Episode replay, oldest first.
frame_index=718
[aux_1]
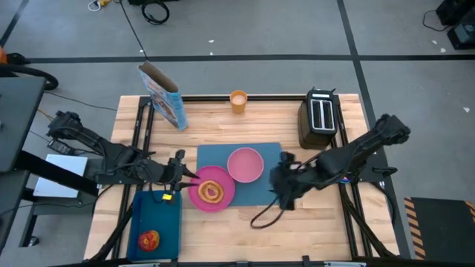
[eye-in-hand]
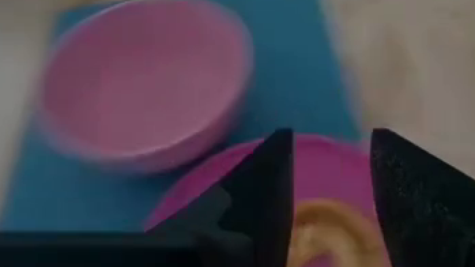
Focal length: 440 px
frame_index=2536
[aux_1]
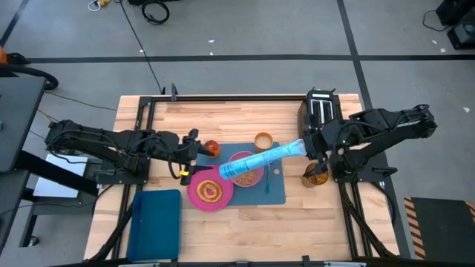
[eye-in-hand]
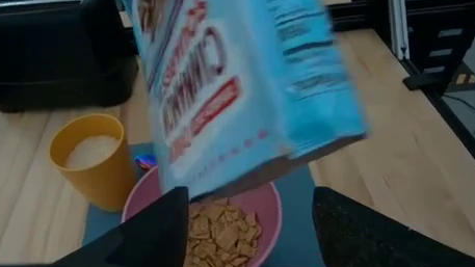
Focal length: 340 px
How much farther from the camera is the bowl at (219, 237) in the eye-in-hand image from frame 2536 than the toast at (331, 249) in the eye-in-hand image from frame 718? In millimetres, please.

74 millimeters.

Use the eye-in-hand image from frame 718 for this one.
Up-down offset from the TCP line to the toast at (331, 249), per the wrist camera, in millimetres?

Down: 143 millimeters.

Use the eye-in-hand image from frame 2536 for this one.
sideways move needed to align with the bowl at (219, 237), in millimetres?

Left: 18 millimeters.

